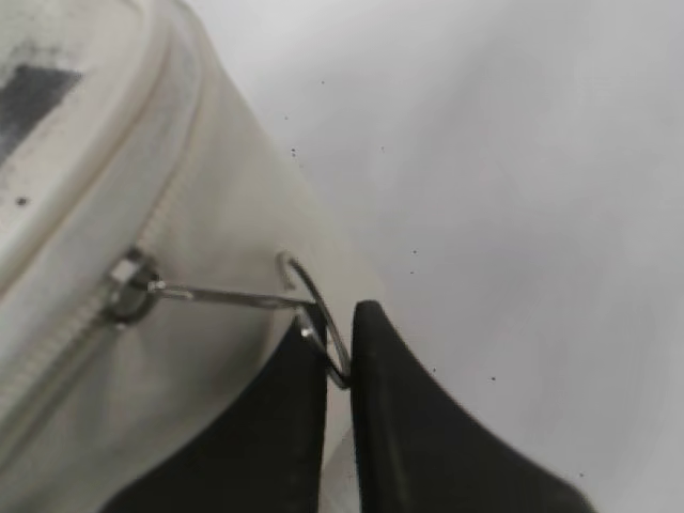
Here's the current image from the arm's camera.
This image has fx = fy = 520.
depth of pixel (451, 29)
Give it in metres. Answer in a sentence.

The z-distance from the camera to pixel (451, 29) is 0.245 metres.

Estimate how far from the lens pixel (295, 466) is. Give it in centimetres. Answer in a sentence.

Measured from the camera, pixel (295, 466) is 6.5 centimetres away.

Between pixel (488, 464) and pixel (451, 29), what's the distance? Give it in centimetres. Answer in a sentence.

The vector from pixel (488, 464) to pixel (451, 29) has a length of 22.2 centimetres.

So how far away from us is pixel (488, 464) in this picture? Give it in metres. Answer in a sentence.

Pixel (488, 464) appears at a camera distance of 0.063 metres.

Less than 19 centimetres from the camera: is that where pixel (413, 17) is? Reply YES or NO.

NO.

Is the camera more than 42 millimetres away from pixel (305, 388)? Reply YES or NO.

YES.

